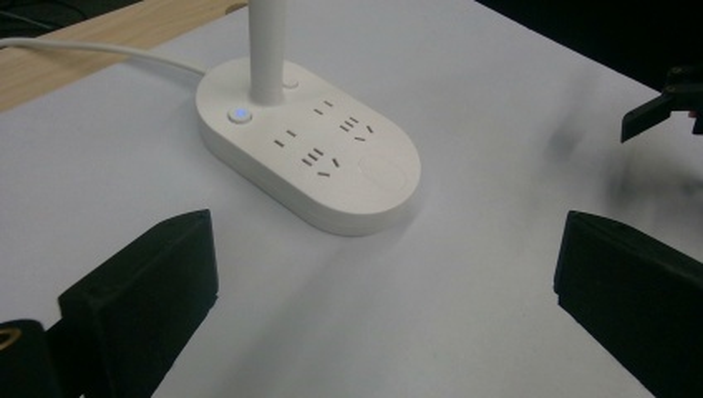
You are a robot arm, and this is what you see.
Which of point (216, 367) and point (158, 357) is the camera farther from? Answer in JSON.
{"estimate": "point (216, 367)"}

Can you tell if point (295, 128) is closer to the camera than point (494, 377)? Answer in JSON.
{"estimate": false}

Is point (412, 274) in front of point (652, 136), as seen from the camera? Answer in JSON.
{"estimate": true}

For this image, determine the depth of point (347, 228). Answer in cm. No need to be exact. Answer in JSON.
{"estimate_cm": 24}

